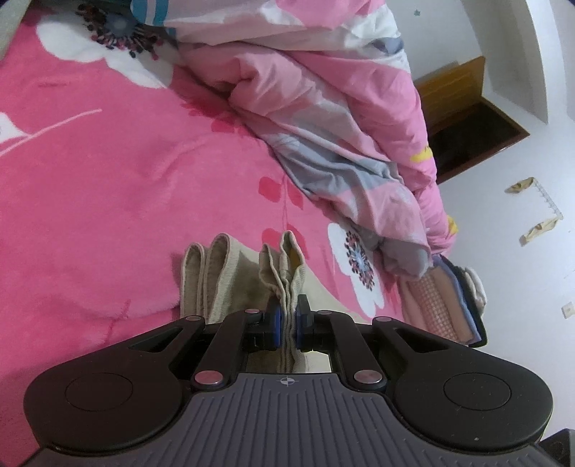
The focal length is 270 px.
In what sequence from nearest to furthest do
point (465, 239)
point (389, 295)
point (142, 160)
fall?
point (142, 160)
point (389, 295)
point (465, 239)

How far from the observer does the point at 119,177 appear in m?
0.157

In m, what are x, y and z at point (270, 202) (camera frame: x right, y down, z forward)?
(-0.024, -0.043, 0.337)

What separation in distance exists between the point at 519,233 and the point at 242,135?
78.08 inches

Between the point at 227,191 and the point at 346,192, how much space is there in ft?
0.838

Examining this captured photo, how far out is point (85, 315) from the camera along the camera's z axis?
3.99 inches

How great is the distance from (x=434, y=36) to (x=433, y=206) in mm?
2245

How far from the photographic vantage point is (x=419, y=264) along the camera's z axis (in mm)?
601

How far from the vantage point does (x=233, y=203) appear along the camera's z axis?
10.64 inches

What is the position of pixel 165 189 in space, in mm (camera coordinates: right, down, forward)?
(-96, -36, 192)

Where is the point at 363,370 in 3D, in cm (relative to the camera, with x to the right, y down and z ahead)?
(2.0, 3.5, 6.2)

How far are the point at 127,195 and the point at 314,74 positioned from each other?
272 millimetres

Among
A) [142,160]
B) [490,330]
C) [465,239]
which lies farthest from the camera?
[465,239]

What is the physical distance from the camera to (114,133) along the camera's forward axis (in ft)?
0.540

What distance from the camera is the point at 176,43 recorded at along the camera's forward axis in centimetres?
25.9

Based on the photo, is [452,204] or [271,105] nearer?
[271,105]

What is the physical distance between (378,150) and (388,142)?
27mm

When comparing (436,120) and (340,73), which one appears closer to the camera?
(340,73)

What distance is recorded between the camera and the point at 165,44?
0.250 meters

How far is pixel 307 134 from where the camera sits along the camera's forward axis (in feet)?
1.260

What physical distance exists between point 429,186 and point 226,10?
641 millimetres

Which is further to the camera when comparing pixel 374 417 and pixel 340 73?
pixel 340 73

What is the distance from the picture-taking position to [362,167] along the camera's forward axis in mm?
474
